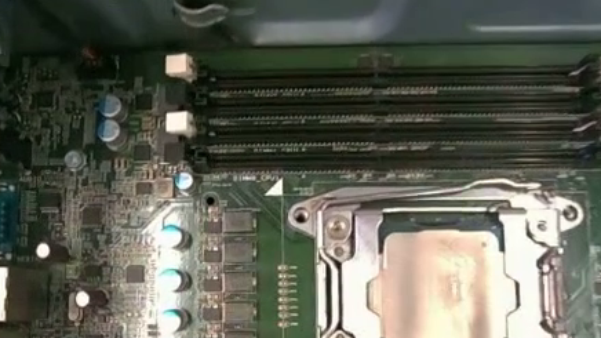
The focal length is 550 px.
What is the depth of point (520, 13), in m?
0.181
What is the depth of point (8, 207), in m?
0.194
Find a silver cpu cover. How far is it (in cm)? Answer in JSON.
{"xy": [437, 276], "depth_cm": 18.2}
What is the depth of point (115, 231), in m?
0.195
